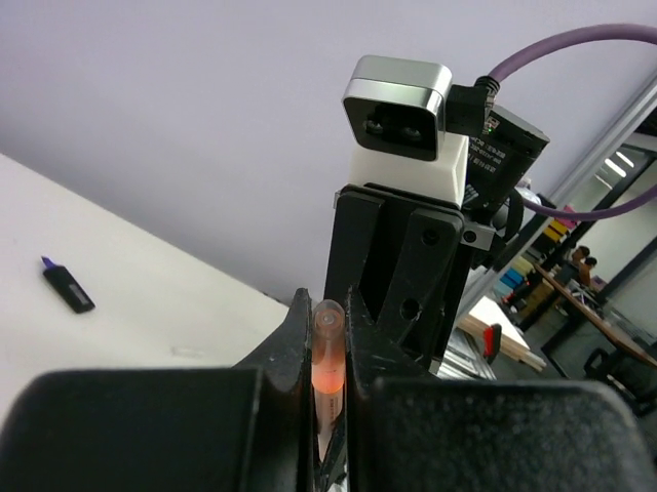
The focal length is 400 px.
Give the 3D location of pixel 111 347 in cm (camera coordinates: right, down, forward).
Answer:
(-26.9, 12.2, 48.1)

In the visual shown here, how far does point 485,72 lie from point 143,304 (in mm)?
658

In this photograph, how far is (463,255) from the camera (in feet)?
0.63

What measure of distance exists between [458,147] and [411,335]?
0.303ft

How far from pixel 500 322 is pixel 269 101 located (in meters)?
0.95

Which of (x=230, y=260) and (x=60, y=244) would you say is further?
(x=230, y=260)

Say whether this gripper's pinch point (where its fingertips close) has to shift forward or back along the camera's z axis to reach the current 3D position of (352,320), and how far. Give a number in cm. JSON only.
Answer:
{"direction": "back", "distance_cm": 3.9}

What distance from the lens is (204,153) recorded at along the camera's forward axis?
725 mm

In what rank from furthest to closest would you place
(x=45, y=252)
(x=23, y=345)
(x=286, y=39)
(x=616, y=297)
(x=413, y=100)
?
(x=616, y=297) → (x=286, y=39) → (x=45, y=252) → (x=23, y=345) → (x=413, y=100)

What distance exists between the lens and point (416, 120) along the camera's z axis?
0.535 feet

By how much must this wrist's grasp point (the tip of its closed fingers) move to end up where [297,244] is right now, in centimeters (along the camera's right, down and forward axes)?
(-7.3, -2.4, 65.1)

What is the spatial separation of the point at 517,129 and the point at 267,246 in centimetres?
63.1

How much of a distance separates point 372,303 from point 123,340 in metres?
0.42

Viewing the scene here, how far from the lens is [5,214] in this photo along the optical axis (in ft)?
1.82

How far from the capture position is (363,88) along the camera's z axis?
0.535 feet

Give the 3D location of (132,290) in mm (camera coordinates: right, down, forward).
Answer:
(-292, 63, 578)

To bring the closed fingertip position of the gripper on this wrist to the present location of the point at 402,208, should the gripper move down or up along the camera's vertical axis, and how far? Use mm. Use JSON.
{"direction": "up", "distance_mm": 36}

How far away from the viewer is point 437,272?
0.17 m

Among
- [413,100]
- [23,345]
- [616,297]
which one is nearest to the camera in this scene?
[413,100]

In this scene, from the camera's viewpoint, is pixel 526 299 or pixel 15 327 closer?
pixel 15 327

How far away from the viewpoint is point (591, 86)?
0.69 metres

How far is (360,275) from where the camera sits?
7.35 inches

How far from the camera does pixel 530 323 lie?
411.6 centimetres

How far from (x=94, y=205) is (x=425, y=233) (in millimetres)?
693

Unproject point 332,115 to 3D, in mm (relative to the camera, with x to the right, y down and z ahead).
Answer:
(-4, -231, 703)

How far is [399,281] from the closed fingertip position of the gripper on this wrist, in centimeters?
4.1

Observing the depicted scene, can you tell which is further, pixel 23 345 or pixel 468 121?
pixel 23 345
